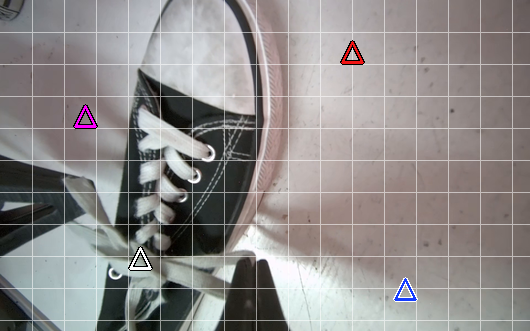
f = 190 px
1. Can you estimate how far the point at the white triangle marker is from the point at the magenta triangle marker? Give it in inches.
about 5.2in
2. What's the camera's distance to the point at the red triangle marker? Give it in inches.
about 3.9in
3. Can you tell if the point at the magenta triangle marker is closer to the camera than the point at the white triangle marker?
nope
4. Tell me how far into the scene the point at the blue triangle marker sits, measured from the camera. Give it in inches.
about 4.1in
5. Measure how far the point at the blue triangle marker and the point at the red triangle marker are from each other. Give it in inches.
about 5.0in
